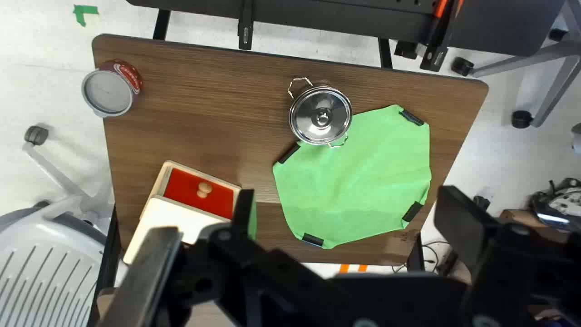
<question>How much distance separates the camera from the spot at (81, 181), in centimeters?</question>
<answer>Approximately 140.2 cm</answer>
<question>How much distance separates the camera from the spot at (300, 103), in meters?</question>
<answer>Approximately 0.487 m</answer>
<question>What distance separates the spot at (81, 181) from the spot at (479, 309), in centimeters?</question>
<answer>Approximately 161.9 cm</answer>
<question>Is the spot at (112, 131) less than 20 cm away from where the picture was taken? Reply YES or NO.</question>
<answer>NO</answer>
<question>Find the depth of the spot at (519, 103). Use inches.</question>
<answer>Approximately 52.6 in</answer>
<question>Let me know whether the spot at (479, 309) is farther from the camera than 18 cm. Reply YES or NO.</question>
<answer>NO</answer>
